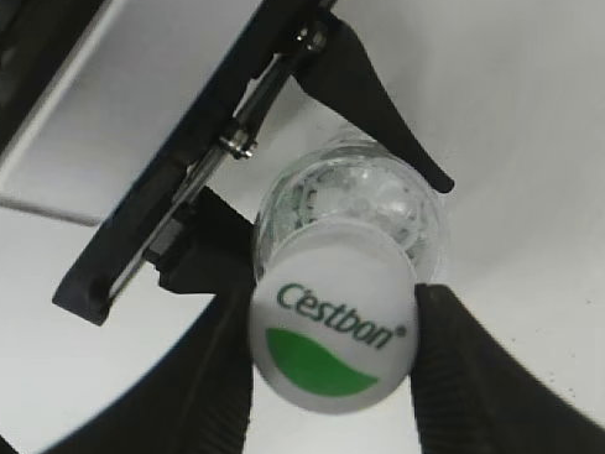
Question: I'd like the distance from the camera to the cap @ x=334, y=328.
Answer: 4.0 in

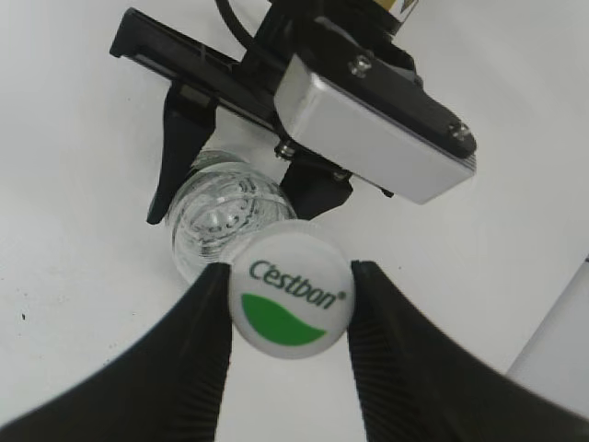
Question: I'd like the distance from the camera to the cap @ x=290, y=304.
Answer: 4.0 in

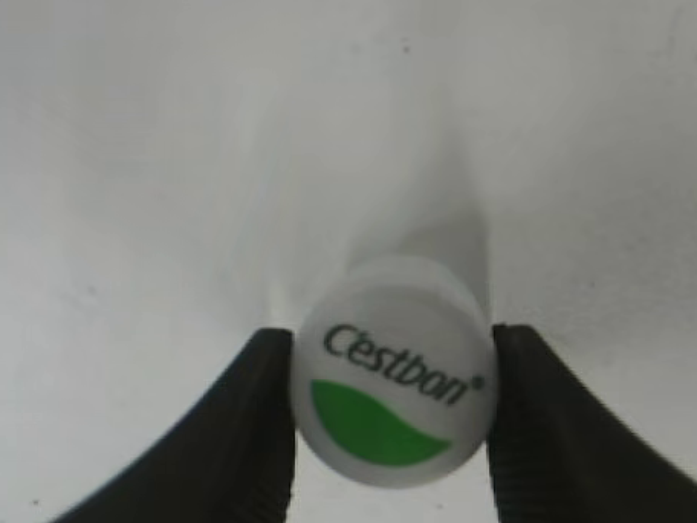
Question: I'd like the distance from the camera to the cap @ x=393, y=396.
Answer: 3.9 in

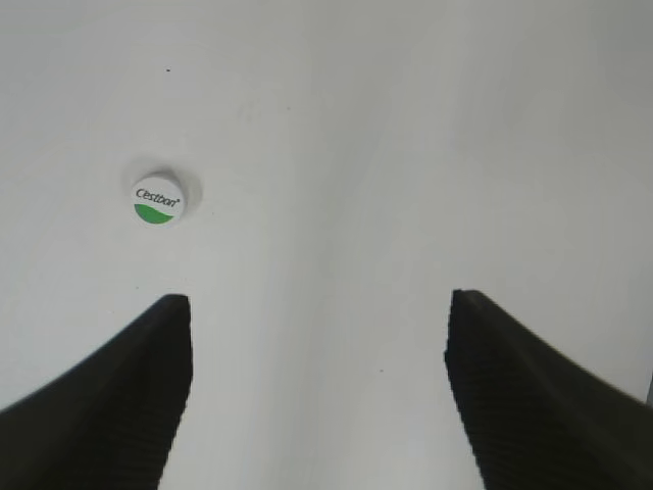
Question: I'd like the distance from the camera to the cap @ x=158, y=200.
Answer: 11.4 in

